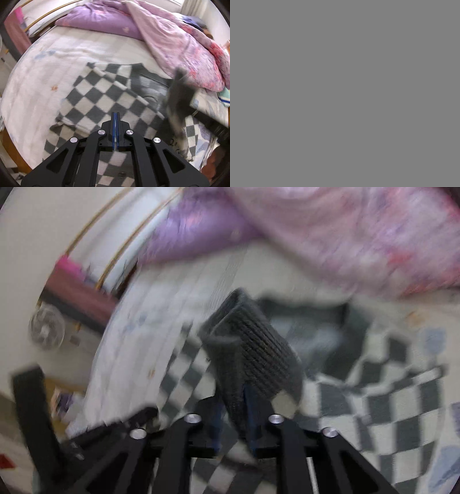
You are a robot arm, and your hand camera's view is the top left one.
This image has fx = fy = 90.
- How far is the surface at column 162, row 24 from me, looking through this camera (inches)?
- The surface at column 162, row 24 sits about 13.0 inches away.
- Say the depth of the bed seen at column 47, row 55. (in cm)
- Roughly 35.0 centimetres.
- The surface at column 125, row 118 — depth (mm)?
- 250 millimetres from the camera.
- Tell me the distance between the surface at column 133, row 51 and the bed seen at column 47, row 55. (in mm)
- 467 millimetres
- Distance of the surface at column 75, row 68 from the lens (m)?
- About 0.320 metres.
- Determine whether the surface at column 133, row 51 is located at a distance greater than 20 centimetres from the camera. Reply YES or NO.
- YES
